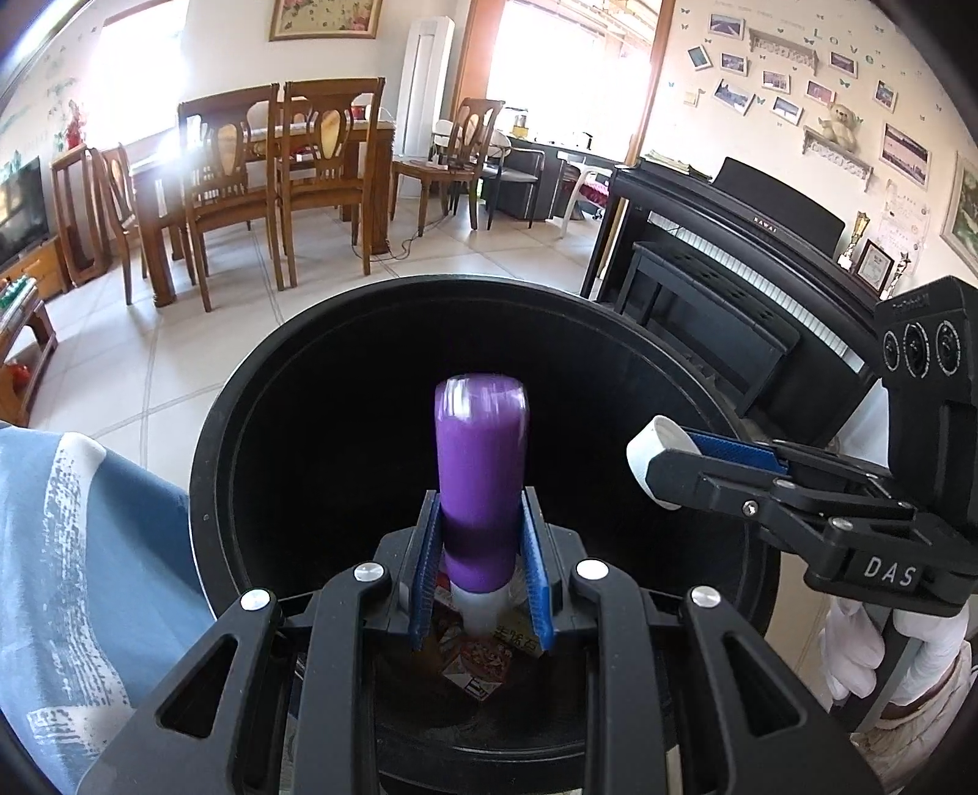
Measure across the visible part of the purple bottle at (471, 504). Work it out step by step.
Physical size ≈ 2.3 cm
Opposite edges: (441, 504), (519, 504)
Apparent size = 519 − 441 = 78 px
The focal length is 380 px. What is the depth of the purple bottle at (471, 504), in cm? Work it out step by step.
Depth = focal length × physical size / apparent size = 380 × 2.3 / 78 = 11.2 cm
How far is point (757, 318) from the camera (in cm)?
104.9
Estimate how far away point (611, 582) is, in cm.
7.0
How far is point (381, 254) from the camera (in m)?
2.00
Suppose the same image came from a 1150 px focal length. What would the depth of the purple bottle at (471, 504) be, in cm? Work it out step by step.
Depth = focal length × physical size / apparent size = 1150 × 2.3 / 78 = 33.9 cm
